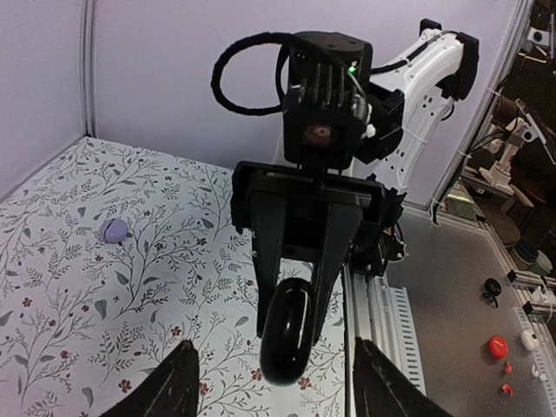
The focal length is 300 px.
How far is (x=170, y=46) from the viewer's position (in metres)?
0.615

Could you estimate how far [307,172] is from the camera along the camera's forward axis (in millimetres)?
185

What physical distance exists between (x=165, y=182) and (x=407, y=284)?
1.785ft

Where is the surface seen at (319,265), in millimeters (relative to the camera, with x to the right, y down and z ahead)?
(24, 33, 159)

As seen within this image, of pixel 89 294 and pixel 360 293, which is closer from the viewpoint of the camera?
pixel 89 294

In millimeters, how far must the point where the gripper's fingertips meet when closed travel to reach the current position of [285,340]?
31

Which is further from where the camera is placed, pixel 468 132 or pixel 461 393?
pixel 468 132

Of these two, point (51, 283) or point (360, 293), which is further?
point (360, 293)

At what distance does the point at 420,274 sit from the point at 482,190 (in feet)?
2.738

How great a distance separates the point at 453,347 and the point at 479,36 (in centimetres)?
66.9

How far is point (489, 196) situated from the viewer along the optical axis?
1087 millimetres

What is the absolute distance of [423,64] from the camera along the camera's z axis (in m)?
0.317

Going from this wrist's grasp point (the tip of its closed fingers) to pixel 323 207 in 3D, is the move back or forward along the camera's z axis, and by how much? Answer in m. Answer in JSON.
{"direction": "forward", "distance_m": 0.081}

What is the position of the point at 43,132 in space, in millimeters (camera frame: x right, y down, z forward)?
(-568, -177, 560)

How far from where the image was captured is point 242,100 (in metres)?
0.678

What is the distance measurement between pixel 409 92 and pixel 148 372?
0.456 metres

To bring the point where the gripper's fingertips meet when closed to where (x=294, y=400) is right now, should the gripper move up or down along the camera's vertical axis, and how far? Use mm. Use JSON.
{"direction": "down", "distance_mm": 195}

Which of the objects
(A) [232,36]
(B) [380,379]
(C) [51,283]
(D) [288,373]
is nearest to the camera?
(B) [380,379]

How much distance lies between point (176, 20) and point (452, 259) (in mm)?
868

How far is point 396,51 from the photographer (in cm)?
56.8

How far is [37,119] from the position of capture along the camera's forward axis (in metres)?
0.527

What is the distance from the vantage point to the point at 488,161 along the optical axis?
44.68 inches

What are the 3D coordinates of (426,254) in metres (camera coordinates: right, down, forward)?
(0.348, 0.113, 0.615)

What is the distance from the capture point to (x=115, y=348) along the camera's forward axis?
313mm

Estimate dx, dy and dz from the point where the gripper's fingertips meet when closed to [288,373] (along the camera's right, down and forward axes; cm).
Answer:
(0.6, 2.2, 2.2)

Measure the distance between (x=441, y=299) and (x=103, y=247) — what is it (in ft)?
2.078

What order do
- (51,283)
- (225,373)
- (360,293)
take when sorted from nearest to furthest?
(225,373), (51,283), (360,293)
